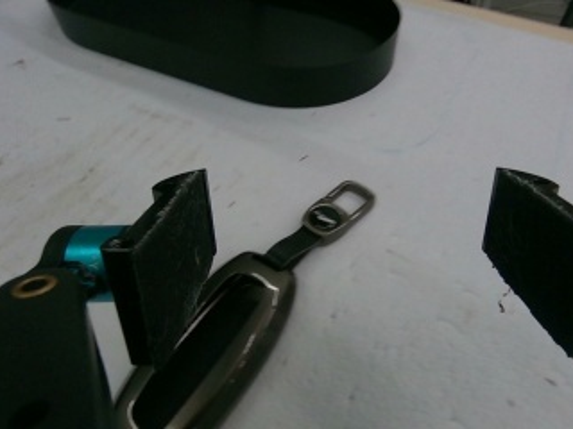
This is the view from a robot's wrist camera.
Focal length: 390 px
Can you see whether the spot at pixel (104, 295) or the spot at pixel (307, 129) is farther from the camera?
The spot at pixel (307, 129).

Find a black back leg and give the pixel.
Not in view.

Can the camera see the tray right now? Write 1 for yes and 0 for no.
1

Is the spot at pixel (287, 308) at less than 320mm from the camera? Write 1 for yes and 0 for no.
1

